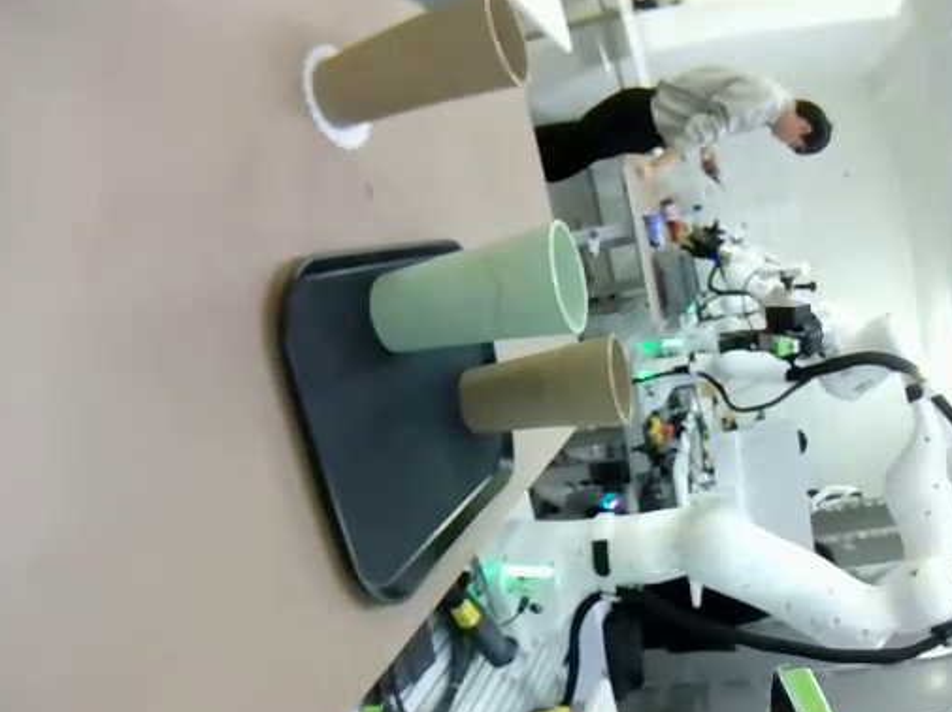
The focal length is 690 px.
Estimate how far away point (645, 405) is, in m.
2.407
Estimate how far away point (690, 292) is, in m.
2.464
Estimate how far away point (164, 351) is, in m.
0.327
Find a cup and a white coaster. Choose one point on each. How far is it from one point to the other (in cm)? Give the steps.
Cup: at (519, 287), depth ≈ 48.0 cm
White coaster: at (351, 136), depth ≈ 52.3 cm
Gap across the image ≈ 20.9 cm
Depth gap = 52.3 − 48.0 = 4.3 cm
Distance = √(gap across the image² + depth gap²) = √(20.9² + 4.3²) = 21.3 cm
